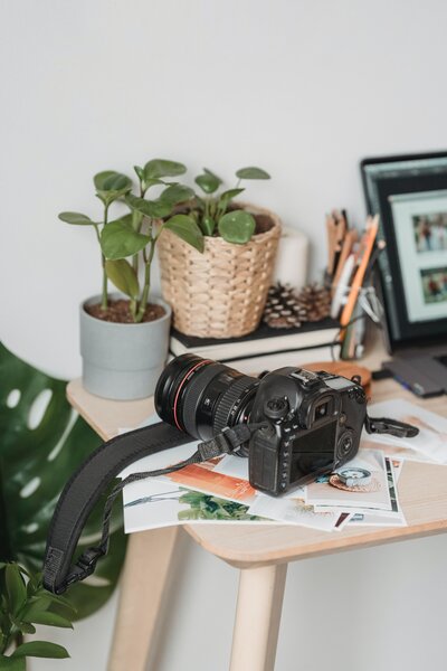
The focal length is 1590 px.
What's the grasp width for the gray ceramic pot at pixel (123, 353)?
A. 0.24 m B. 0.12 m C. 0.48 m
B. 0.12 m
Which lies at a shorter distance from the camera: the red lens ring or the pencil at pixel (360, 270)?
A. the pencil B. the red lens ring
B. the red lens ring
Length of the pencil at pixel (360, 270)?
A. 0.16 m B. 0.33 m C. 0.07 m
A. 0.16 m
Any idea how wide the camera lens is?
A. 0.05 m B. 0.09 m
B. 0.09 m
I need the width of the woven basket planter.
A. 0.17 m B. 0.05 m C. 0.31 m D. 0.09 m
A. 0.17 m
